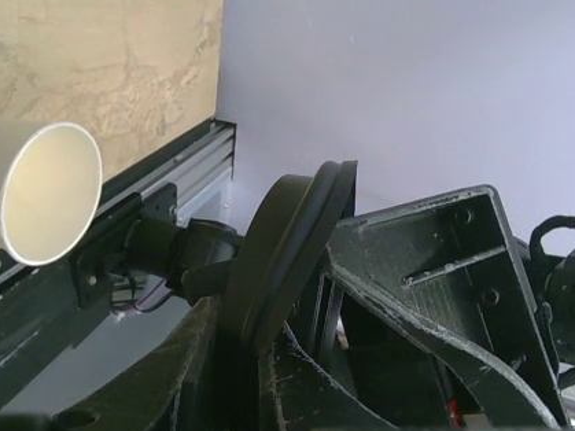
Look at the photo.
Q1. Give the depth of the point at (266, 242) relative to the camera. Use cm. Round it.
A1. 12 cm

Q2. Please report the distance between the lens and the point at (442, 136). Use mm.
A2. 747 mm

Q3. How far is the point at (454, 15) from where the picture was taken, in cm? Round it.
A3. 68 cm

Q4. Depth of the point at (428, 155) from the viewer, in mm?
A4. 765 mm

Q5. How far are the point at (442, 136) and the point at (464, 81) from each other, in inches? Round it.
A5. 3 in

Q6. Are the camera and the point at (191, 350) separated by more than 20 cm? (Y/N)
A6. N

